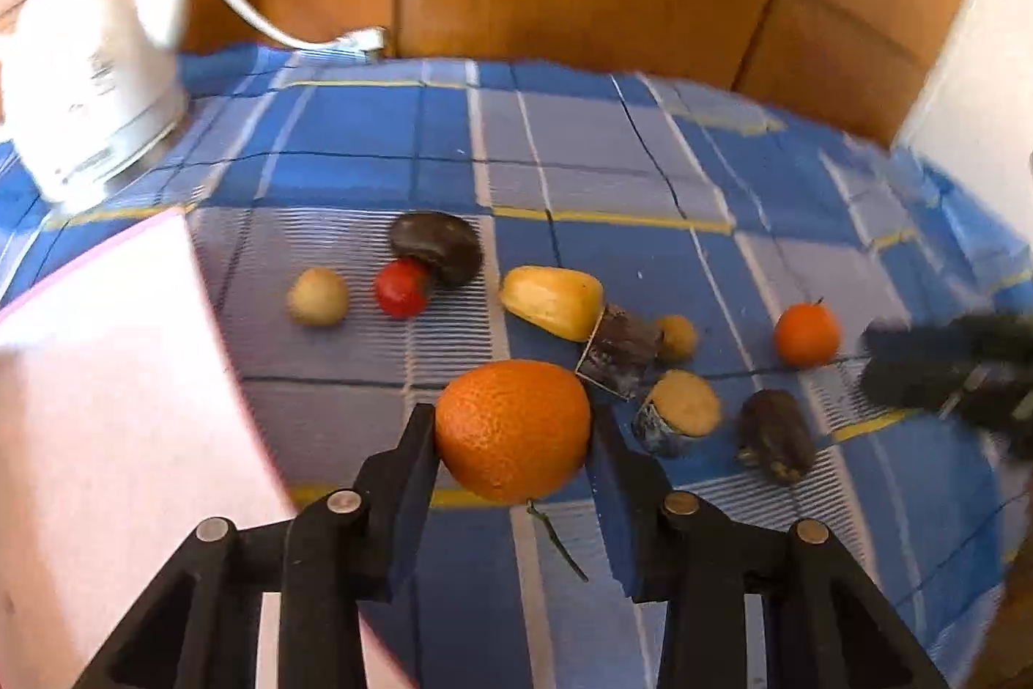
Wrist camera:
Imagine wiping the image blank with a sideways stroke beginning at the left border. Does the blue checked cloth at <719, 208> vanish ahead of the centre point?
a: yes b: no
b
If the photo is rotated 90 degrees clockwise, which ends up farther left: the yellow fruit at <560, 300> or the large orange at <511, 420>?
a: the yellow fruit b: the large orange
b
